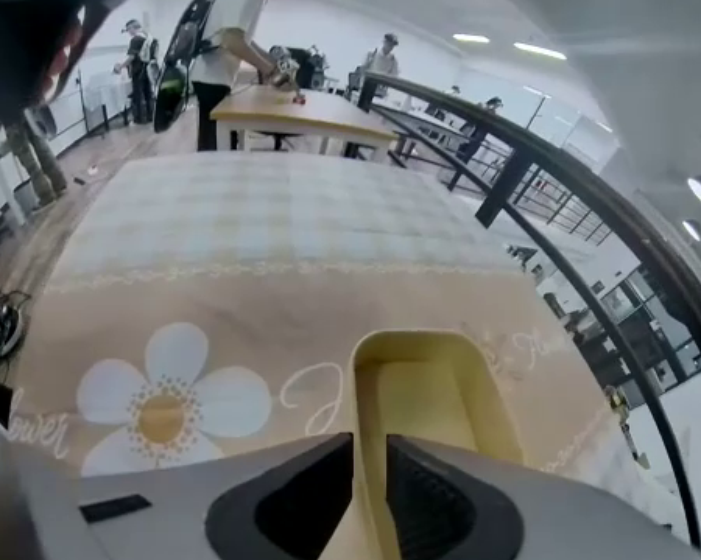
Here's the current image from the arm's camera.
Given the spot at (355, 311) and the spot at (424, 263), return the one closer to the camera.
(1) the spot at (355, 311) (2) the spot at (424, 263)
1
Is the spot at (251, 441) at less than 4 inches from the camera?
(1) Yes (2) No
2
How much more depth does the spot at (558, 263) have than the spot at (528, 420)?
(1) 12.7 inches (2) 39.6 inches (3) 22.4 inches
1
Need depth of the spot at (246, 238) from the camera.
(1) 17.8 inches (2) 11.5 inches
2
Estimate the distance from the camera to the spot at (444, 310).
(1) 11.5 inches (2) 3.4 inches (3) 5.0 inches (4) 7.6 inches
1
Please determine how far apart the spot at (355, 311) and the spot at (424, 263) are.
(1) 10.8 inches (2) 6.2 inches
2
